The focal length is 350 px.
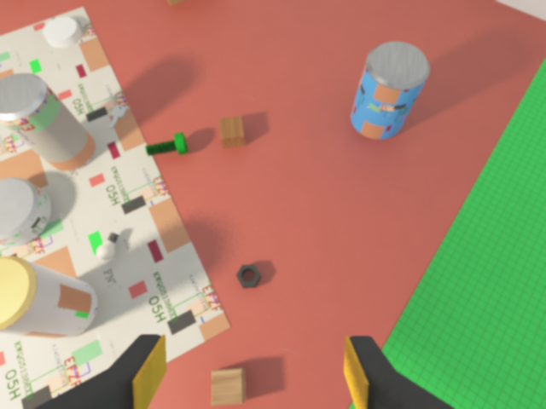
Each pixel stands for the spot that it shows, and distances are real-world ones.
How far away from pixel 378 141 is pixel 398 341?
824 millimetres

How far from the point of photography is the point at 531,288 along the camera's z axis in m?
1.152

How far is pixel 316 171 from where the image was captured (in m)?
0.483

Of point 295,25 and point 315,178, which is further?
point 295,25

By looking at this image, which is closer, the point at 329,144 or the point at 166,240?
the point at 166,240

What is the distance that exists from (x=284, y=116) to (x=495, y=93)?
318mm

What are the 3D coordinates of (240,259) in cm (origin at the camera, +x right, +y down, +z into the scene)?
(-4.1, 6.8, 43.7)

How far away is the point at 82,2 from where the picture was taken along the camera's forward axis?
62.7 centimetres

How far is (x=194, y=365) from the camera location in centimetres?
39.0

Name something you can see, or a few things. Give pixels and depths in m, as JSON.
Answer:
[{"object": "can", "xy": [43, 301], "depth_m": 0.317}, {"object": "bolt", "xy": [169, 146], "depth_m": 0.478}, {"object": "nut", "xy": [248, 268], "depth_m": 0.421}, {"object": "block", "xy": [232, 132], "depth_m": 0.480}, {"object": "bulb", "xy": [107, 247], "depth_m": 0.426}, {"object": "cube", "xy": [228, 387], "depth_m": 0.353}]

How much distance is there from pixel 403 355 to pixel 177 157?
3.124 ft

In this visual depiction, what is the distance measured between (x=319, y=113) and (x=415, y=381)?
0.920 meters

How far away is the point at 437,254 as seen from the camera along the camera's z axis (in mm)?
1203

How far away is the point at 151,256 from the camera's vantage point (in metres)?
0.439

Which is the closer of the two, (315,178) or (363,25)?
(315,178)

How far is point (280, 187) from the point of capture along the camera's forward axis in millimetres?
475

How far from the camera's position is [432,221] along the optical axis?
1.480 feet

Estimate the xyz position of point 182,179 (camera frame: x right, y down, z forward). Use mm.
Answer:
(-124, -34, 483)
